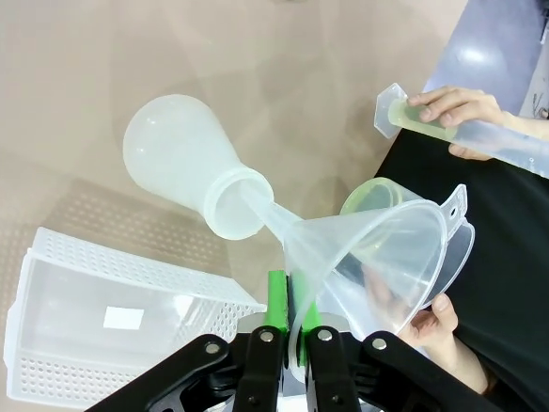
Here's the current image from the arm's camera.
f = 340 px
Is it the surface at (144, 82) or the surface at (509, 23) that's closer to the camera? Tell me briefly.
the surface at (144, 82)
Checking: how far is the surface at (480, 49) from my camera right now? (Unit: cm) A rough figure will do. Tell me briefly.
Somewhere near 187cm.
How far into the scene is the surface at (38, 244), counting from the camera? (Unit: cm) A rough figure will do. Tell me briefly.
Around 26cm.
